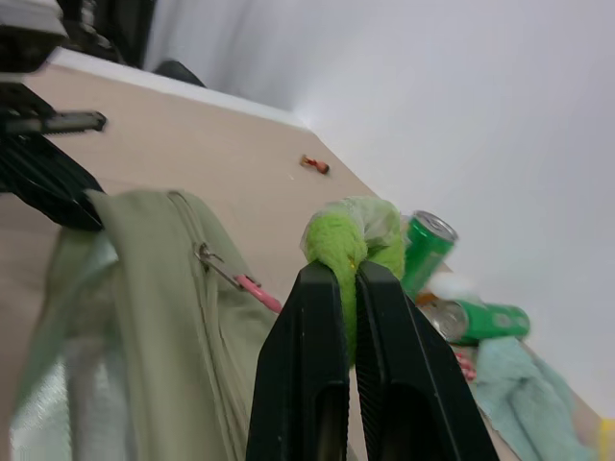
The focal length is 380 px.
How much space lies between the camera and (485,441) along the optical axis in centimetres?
5.5

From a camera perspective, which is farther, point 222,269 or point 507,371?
point 507,371

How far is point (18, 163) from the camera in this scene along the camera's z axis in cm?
18.9

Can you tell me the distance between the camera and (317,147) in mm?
900

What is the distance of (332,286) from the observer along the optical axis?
0.08m

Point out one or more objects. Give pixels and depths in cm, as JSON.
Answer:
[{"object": "zip slider", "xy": [205, 255], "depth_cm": 20.7}]

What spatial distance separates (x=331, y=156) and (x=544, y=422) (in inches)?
25.34

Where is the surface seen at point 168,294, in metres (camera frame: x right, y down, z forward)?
(-0.062, 0.029, 0.175)

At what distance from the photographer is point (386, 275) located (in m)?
0.08

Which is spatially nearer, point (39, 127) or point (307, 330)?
point (307, 330)

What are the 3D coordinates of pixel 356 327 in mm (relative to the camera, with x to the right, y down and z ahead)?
(12, 21, 82)

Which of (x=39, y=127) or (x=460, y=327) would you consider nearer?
(x=39, y=127)

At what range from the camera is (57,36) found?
7.70 inches

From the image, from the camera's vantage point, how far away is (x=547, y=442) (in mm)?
387

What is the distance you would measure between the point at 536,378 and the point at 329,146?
0.61m

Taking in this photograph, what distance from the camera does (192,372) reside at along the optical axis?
16.2cm

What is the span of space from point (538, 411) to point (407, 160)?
0.47 m

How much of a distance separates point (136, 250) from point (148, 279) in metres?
0.02
